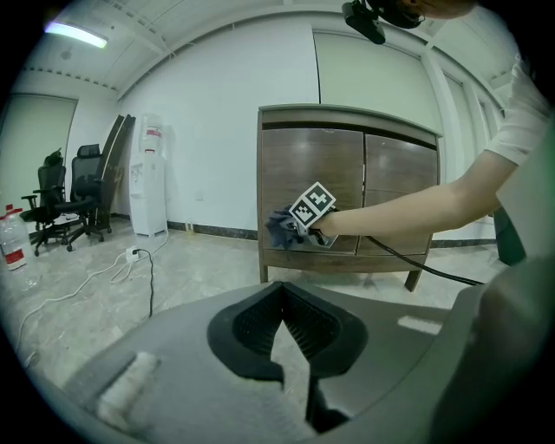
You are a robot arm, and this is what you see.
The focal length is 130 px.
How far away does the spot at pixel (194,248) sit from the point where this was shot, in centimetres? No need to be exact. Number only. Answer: 87
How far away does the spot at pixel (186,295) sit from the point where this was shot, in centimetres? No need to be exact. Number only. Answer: 44
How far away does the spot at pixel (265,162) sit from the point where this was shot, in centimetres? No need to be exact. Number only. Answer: 43
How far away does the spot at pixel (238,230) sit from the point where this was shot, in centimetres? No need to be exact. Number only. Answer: 110
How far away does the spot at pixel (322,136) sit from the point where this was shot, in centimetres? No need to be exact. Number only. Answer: 39
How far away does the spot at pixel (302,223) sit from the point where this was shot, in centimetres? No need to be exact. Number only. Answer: 32
